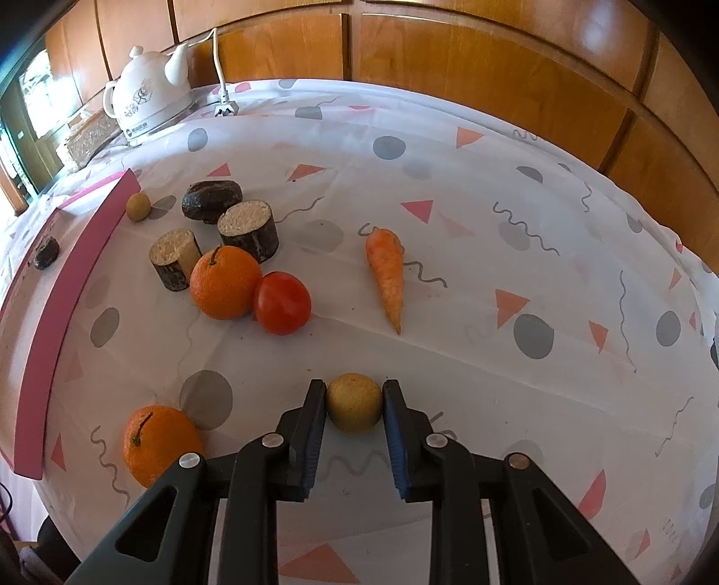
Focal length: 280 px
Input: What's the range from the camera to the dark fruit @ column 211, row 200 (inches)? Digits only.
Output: 6.2
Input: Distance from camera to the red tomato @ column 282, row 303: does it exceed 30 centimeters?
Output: no
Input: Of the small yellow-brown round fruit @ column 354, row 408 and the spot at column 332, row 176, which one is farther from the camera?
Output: spot at column 332, row 176
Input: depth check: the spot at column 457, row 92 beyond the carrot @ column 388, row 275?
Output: yes
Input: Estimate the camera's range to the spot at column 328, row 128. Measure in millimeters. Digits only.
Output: 230
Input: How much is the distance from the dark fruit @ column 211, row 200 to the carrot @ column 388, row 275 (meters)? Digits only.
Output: 0.128
